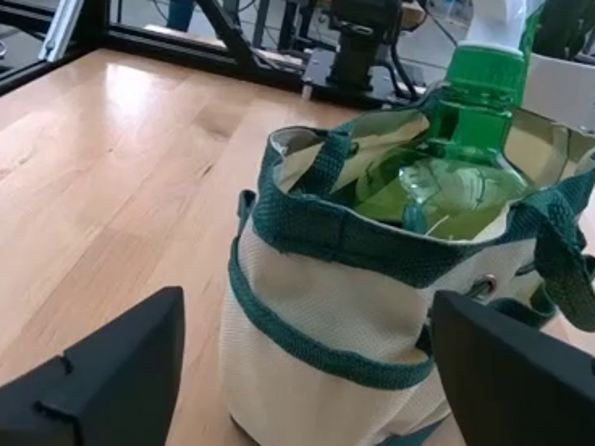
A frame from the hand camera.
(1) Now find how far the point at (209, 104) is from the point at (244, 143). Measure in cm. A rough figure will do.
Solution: I'd say 10 cm.
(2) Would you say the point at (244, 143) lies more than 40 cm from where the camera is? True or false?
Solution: true
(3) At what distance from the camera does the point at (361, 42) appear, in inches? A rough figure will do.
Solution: The point at (361, 42) sits about 27 in away.
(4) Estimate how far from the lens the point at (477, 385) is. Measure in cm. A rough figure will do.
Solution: About 9 cm from the camera.
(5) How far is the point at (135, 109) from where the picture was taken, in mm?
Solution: Roughly 551 mm.
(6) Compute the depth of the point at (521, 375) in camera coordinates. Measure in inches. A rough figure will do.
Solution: Estimated at 3 in.
